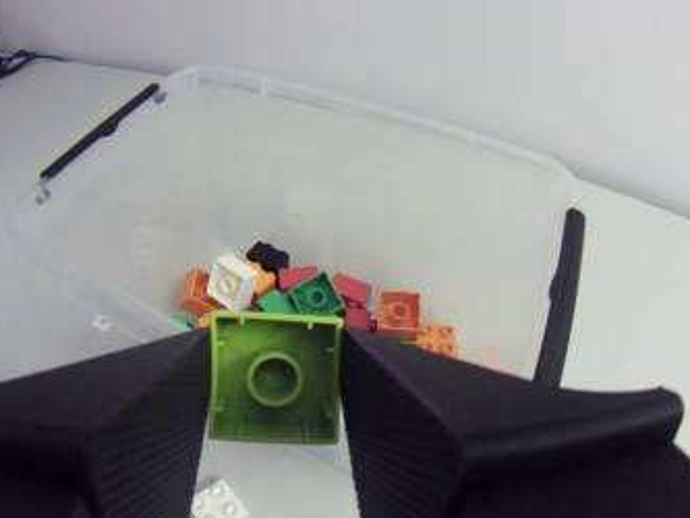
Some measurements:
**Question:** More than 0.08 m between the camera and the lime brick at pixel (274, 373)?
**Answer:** yes

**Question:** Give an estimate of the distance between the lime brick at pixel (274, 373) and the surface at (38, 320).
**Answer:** 0.374 m

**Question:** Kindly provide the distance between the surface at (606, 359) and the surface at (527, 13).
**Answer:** 0.342 m

